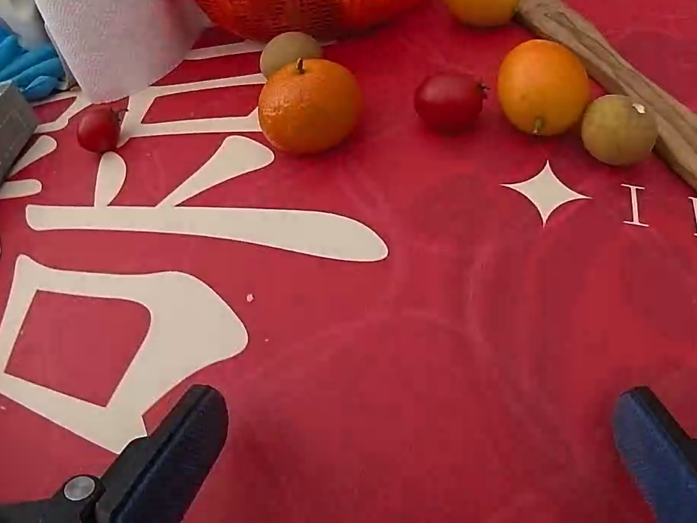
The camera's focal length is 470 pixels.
(1) Can I get the width of the tomato at (x=449, y=100)?
Solution: 2.4 cm
(2) need distance the tomato at (x=449, y=100) to the orange at (x=542, y=76)
Solution: 3.3 cm
(3) Estimate depth: the orange at (x=542, y=76).
Solution: 14.6 cm
